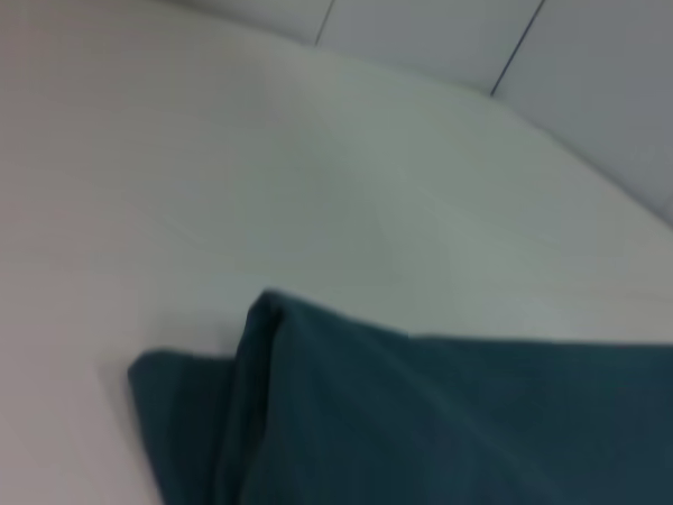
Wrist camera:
(1) i need the depth for the surface at (527, 34)
Solution: 1.146 m
(2) How far off is the surface at (527, 34) from the surface at (390, 322)?
Solution: 0.870 m
(3) What is the distance between the camera and the surface at (22, 172)?
Solution: 0.409 m
(4) Camera-to-surface at (130, 314) range?
Solution: 0.339 m
